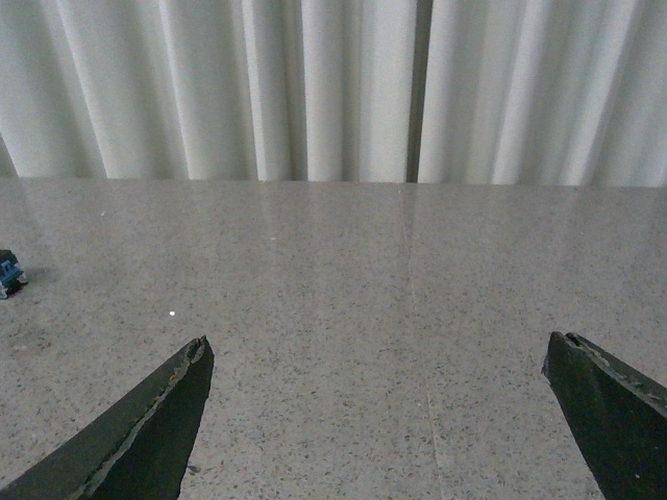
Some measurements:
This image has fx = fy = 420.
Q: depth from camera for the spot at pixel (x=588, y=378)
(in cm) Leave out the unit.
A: 8.5
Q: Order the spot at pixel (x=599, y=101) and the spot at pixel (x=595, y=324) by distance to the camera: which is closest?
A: spot at pixel (x=595, y=324)
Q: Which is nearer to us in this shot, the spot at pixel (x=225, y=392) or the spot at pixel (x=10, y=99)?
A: spot at pixel (x=225, y=392)
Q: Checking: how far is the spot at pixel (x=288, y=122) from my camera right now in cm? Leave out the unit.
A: 65.9
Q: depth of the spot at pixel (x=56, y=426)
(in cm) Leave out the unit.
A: 26.9
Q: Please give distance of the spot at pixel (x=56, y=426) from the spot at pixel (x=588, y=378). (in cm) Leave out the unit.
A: 31.0
